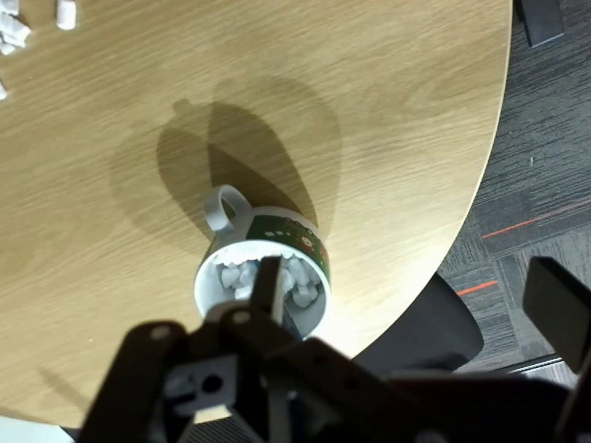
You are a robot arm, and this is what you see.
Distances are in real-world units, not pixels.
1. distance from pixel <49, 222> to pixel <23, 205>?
~2.8 cm
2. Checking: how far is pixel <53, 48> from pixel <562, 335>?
~42.6 cm
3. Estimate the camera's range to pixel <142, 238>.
~48.4 cm
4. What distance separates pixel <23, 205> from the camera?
~47.6 cm
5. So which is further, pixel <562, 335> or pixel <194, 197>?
Pixel <194, 197>
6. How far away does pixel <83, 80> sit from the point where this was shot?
~39.9 cm
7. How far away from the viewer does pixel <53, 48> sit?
~39.3 cm
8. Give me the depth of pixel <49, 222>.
~48.5 cm
